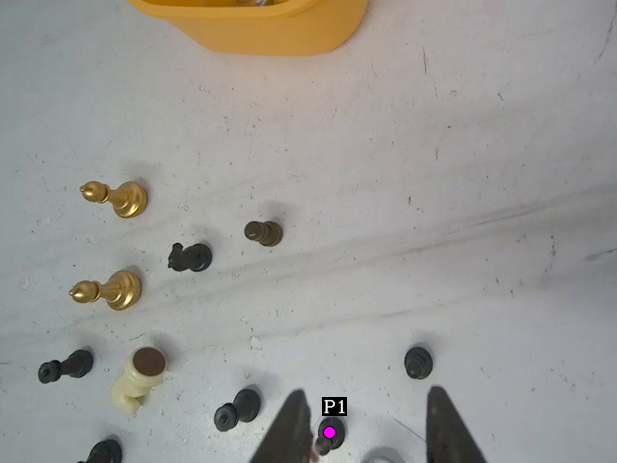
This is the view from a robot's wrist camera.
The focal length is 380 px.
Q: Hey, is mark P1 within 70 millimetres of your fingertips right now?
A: no
